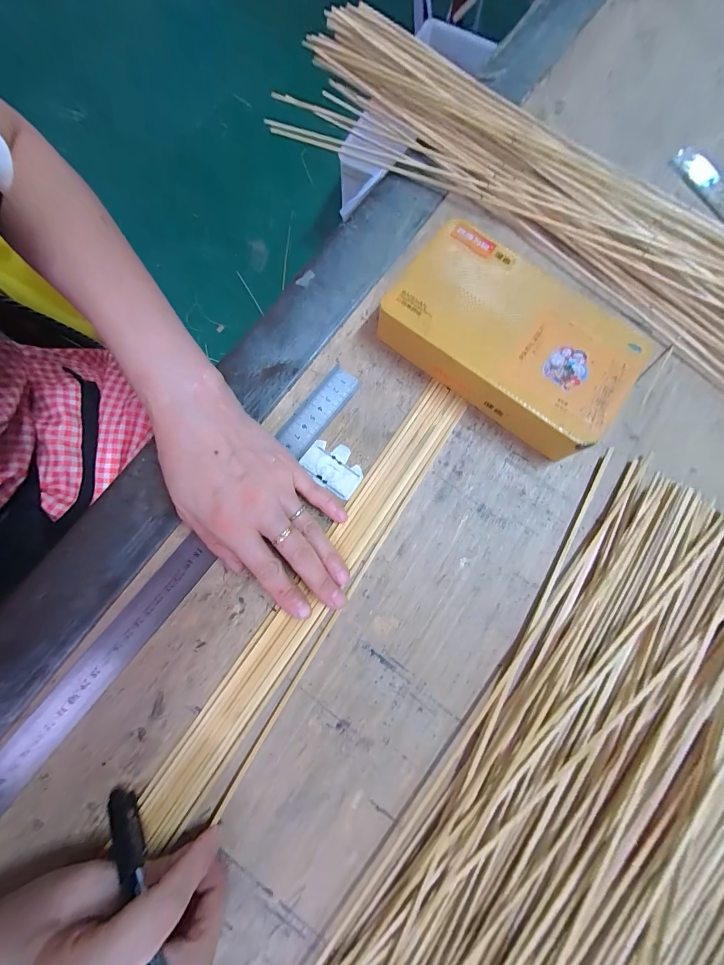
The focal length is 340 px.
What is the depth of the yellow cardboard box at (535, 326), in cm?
27.0
